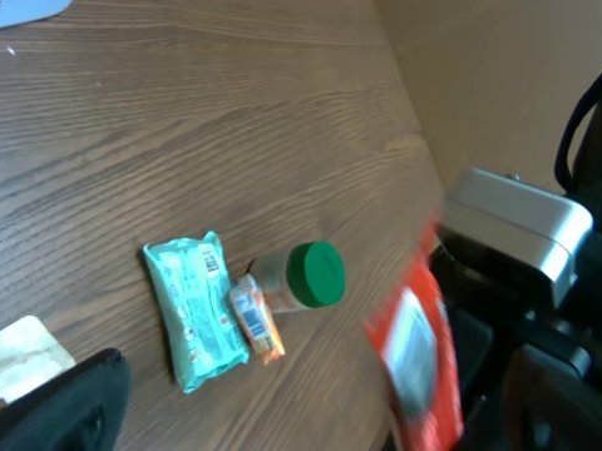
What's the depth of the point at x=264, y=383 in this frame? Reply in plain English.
From the viewpoint of this photo, the point at x=264, y=383 is 42.3 cm away.

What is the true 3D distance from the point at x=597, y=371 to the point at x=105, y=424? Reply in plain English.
As the crow flies, the point at x=597, y=371 to the point at x=105, y=424 is 16.6 cm.

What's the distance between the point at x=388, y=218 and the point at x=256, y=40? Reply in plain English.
The point at x=256, y=40 lies at a distance from the point at x=388, y=218 of about 36.3 cm.

